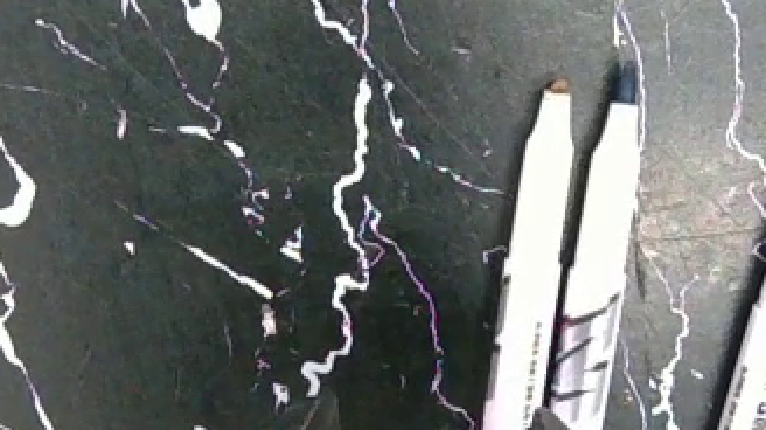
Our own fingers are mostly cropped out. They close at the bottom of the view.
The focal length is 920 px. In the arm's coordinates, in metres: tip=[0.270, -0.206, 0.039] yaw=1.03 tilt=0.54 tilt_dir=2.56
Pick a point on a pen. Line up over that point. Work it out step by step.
Pen: pixel (533, 262)
Spot straight below the gripper: (424, 362)
Error right in the picture ~ 0.019 m
Error up in the picture ~ 0.021 m
Picture right, in the arm's axes = (cos(yaw), sin(yaw)) = (cos(1.03), sin(1.03)) = (0.515, 0.857)
Picture up, in the arm's axes = (-sin(yaw), cos(yaw)) = (-0.857, 0.515)
Move = error right * picture right + error up * picture up = 0.019 * (0.515, 0.857) + 0.021 * (-0.857, 0.515) = (-0.008, 0.027) m
Goal = tip + move = (0.270, -0.206) + (-0.008, 0.027) = (0.262, -0.179) m
Distance to move = sqrt((-0.008)**2 + 0.027**2) = 0.028 m
Already lined up (within 0.02 m)? 0.028 >= 0.02, so no
